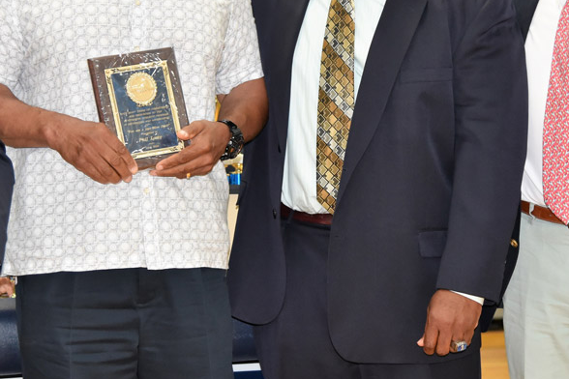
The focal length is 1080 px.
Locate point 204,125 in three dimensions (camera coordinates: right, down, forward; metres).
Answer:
(-0.17, -0.14, 2.29)

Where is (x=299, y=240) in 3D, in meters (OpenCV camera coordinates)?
(0.03, 0.11, 2.40)

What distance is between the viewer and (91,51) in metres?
2.29

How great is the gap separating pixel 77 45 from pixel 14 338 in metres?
0.88

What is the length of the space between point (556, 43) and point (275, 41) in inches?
25.6

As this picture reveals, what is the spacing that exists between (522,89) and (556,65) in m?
0.19

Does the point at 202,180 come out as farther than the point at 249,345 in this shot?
No

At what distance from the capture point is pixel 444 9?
2.37 m

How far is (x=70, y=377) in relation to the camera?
2.24 m

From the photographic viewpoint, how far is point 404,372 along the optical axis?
2.33 metres

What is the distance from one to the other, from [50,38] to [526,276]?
1203mm

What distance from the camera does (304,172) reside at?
2.39 metres

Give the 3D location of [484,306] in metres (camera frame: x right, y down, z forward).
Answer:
(0.44, 0.26, 2.41)

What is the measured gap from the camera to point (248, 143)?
8.23 feet

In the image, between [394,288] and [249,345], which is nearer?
[394,288]

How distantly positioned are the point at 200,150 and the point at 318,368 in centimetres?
54

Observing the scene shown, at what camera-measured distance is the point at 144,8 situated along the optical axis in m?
2.33

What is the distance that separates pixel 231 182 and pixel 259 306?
1.96 meters

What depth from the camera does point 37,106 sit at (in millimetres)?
2316

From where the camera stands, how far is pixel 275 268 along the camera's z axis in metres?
2.38
